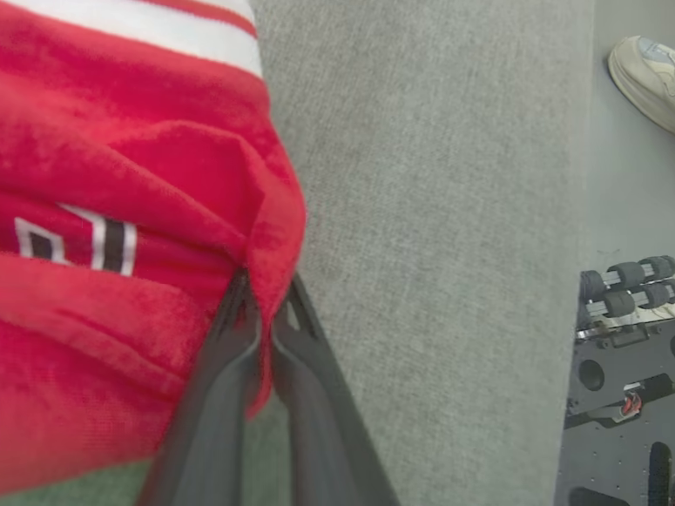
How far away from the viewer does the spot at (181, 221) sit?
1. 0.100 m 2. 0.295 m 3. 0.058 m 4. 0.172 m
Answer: 1. 0.100 m
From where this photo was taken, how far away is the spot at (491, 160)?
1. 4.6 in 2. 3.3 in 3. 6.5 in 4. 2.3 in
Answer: 3. 6.5 in
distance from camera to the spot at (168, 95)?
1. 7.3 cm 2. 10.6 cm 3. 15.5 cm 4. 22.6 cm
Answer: 2. 10.6 cm
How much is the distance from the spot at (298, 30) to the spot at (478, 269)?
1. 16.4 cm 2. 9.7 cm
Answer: 2. 9.7 cm
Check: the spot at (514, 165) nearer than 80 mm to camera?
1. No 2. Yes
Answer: 1. No
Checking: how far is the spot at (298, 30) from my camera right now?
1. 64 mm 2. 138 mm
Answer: 2. 138 mm
